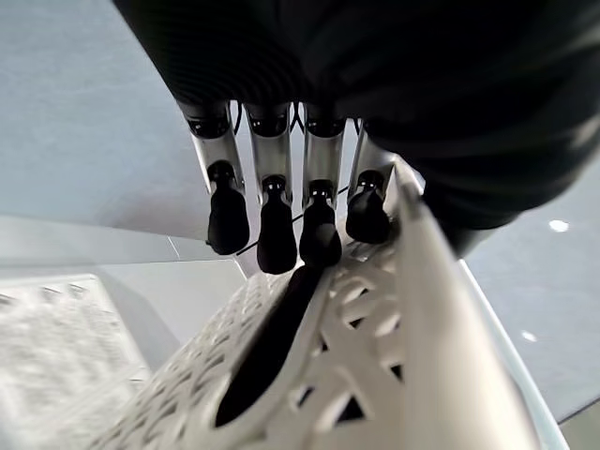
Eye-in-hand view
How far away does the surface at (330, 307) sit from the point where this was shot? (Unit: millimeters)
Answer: around 98 mm
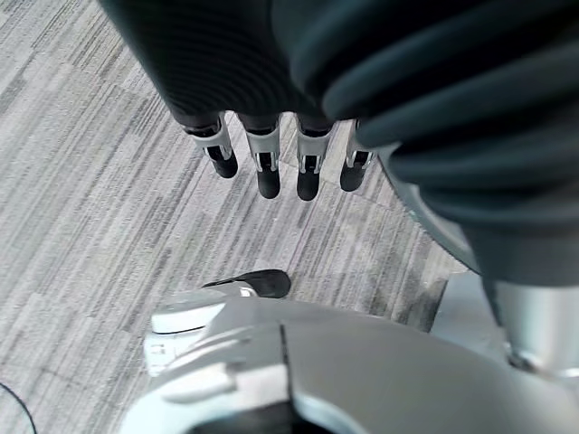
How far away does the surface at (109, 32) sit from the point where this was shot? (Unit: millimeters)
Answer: around 646 mm
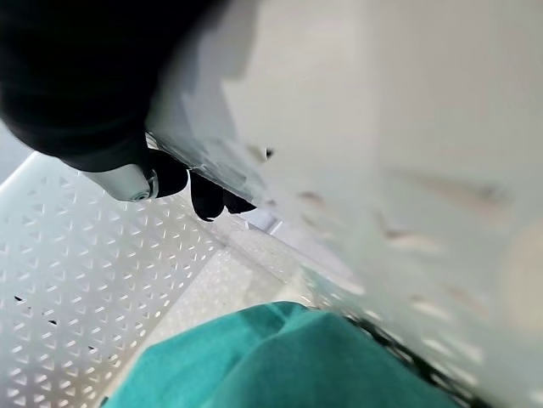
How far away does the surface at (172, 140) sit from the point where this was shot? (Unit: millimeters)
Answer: around 72 mm
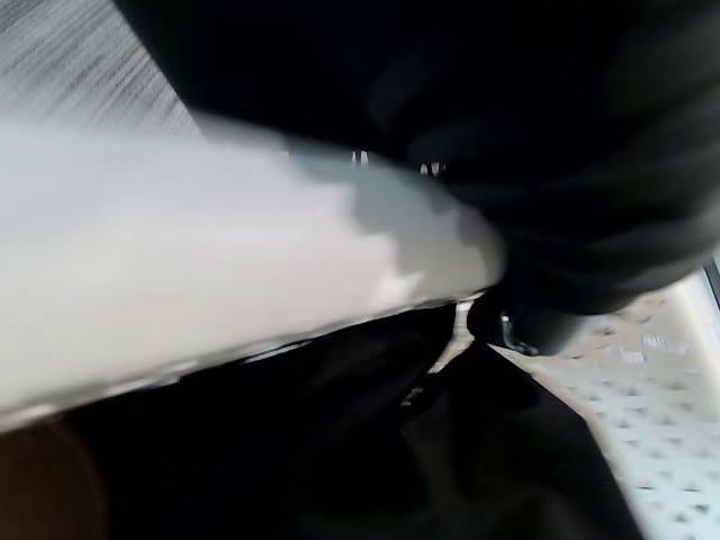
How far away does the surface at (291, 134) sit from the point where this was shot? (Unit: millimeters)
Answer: around 72 mm
